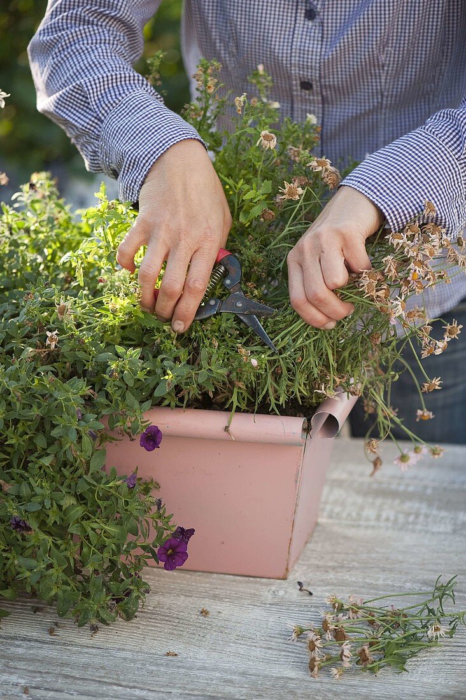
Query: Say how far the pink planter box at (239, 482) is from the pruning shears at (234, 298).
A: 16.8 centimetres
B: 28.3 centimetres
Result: A
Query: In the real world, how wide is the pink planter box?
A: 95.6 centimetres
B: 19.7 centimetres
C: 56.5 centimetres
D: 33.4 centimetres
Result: B
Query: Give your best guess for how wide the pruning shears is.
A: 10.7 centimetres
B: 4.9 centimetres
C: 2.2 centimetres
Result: B
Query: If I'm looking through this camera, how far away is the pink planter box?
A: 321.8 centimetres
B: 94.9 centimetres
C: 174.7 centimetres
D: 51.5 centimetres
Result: B
